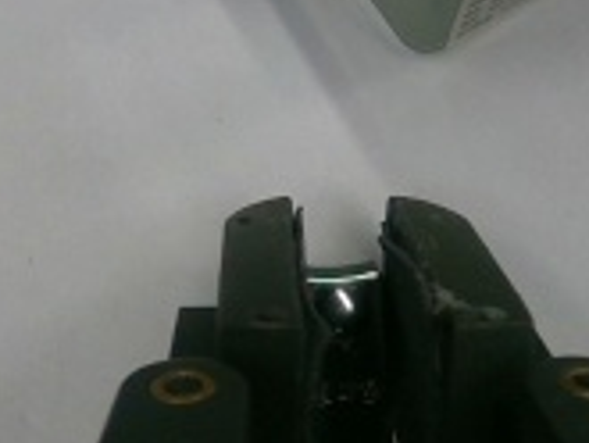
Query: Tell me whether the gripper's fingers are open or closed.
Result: The gripper's fingers are open, with a gap between them.
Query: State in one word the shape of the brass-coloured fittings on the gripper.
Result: Round
Query: Checking: how far is the spot at (x=344, y=23) from my camera right now?
Result: approximately 12.3 cm
Query: Identify the one closer to the camera: the spot at (x=437, y=219) or the spot at (x=19, y=144).
Result: the spot at (x=437, y=219)
Query: Which is farther out, the spot at (x=273, y=166) or the point seen at (x=344, y=298)?
Result: the spot at (x=273, y=166)
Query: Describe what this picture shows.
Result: A dark two-fingered gripper reaches over a plain whitish surface, with a shiny curved edge visible between its fingers and part of a grey-green object at the top.
